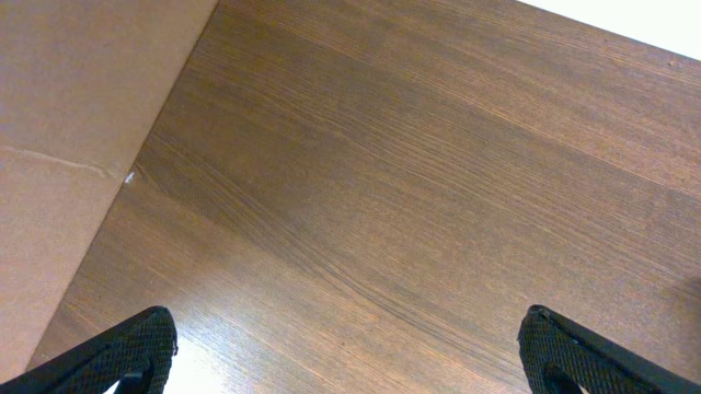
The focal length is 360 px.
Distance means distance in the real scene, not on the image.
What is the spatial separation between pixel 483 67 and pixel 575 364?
0.434 meters

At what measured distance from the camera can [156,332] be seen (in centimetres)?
8.7

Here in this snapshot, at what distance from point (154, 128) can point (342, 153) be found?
280mm

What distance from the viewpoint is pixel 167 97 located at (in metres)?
0.512

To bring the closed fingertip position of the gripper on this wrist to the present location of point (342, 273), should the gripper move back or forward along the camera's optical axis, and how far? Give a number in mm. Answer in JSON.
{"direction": "forward", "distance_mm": 342}

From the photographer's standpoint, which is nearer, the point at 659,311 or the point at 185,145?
the point at 659,311

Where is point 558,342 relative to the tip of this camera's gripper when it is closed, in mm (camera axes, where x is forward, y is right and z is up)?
(-17, 47, 2)

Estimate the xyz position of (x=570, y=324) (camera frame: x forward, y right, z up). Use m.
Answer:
(0.079, 0.049, -0.028)

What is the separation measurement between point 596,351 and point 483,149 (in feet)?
1.272

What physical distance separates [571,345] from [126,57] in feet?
1.763

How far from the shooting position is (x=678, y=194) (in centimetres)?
38.7

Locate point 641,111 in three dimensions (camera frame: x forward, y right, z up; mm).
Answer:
(404, 333, 100)

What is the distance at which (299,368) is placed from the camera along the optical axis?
1.415 feet

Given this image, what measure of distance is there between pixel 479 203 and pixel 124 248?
47.8cm

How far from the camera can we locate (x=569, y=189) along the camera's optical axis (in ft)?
1.334

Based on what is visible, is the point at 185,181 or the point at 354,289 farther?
the point at 185,181

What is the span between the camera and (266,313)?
44.7 cm

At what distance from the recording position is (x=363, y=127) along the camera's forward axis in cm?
45.7

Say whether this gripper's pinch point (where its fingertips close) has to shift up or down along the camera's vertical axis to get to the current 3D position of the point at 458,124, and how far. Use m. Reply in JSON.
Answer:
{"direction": "up", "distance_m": 0.125}

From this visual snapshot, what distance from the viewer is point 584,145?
0.410 metres

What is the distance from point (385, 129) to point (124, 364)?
16.01 inches

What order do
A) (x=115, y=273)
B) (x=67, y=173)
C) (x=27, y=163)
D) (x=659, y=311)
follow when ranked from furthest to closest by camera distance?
(x=115, y=273) → (x=67, y=173) → (x=27, y=163) → (x=659, y=311)

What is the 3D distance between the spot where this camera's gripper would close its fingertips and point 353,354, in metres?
0.361

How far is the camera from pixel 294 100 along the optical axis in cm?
47.8

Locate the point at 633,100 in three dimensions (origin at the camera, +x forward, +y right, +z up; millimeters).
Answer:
(407, 326, 113)

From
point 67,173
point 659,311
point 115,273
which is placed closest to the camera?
point 659,311

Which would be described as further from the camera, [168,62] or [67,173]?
[168,62]
